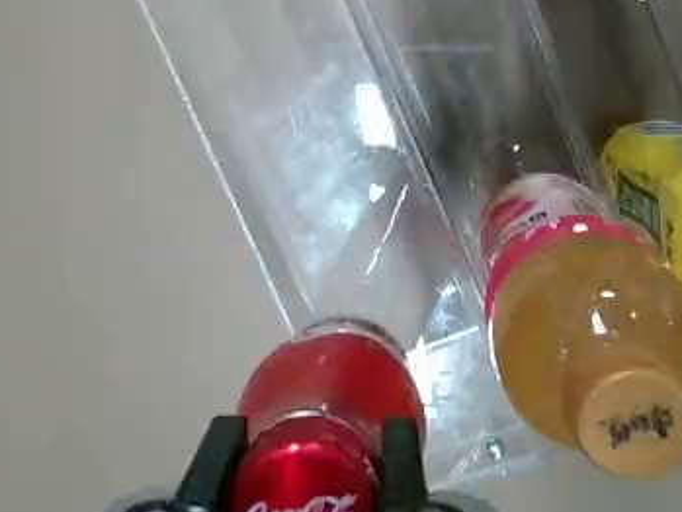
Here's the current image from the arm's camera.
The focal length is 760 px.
* **the red cola bottle @ <317, 458> distance from lens:** 12.7 centimeters
* **the spot at <612, 104>–the red cola bottle @ <317, 458> distance:** 37.9 centimeters
* **the spot at <301, 421> z-depth:** 13.4 centimeters
* **true distance the spot at <589, 169> to the spot at <301, 421>:** 36.6 centimeters
